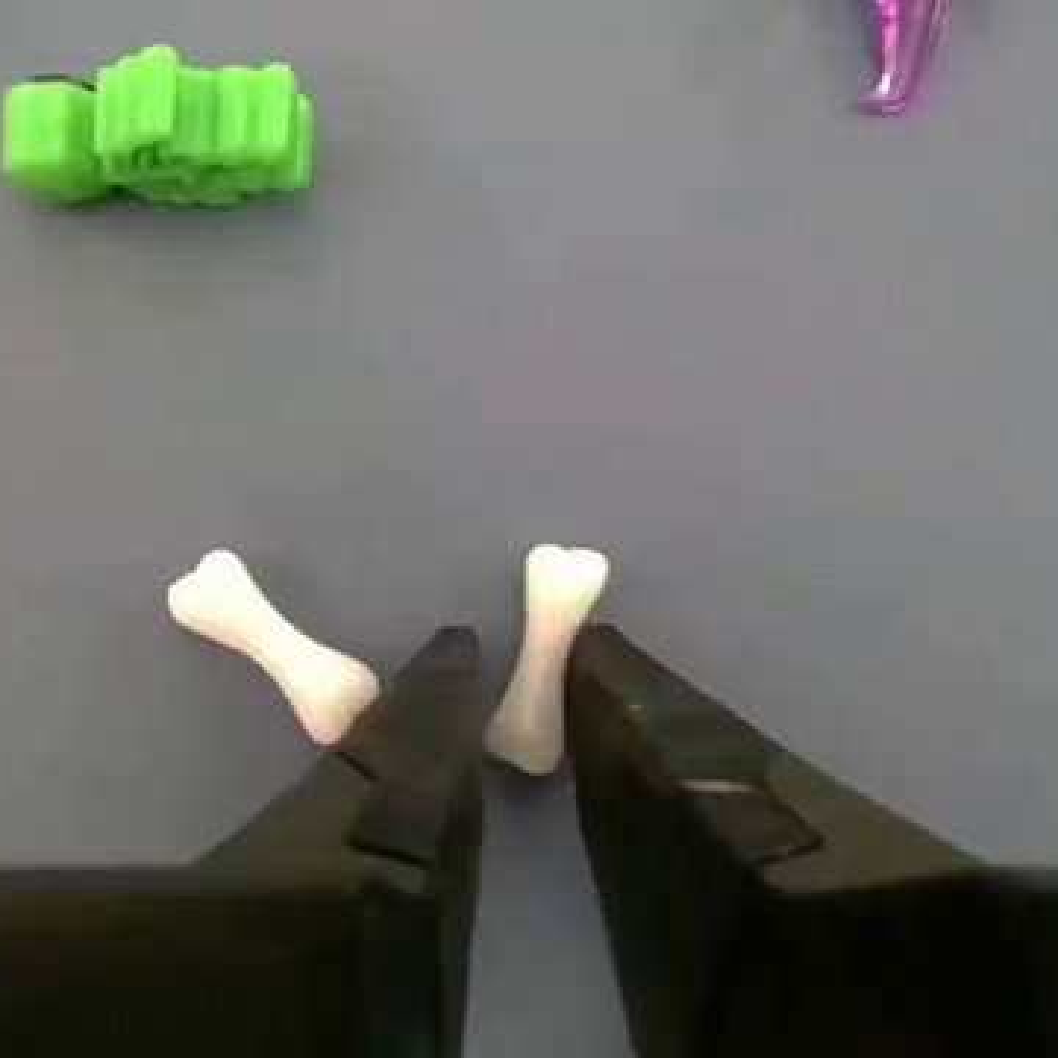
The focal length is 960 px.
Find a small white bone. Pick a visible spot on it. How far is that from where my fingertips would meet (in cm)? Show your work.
Where the fingertips would meet: at (523, 687), depth ≈ 10.9 cm
Small white bone: at (542, 624), depth ≈ 9.6 cm
Forward = object depth - fingertip depth = 9.6 - 10.9 = -1.3 cm
Right of the fingertips ≈ 0.1 cm
Down from the fingertips ≈ -0.8 cm
Total distance = √(forward² + right² + down²) = √((-1.3)² + 0.1² + (-0.8)²) = 1.5 cm
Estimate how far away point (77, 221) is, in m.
0.098
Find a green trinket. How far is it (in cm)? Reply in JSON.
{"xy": [157, 130], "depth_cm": 9.1}
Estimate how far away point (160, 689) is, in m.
0.094
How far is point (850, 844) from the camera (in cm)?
6.1
